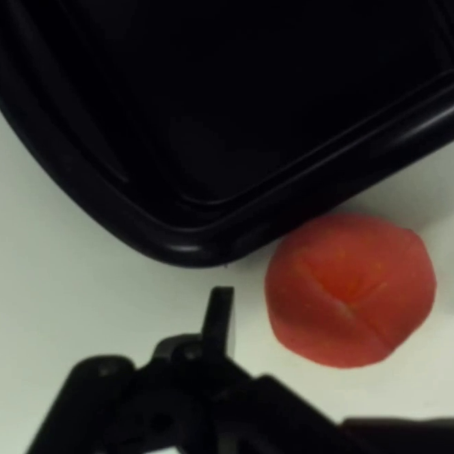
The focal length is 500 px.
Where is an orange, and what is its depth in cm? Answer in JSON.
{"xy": [349, 289], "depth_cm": 13.4}
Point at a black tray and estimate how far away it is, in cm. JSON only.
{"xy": [202, 243], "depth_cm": 16.2}
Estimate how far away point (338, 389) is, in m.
0.196
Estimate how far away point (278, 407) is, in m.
0.091
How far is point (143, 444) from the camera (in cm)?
11.5
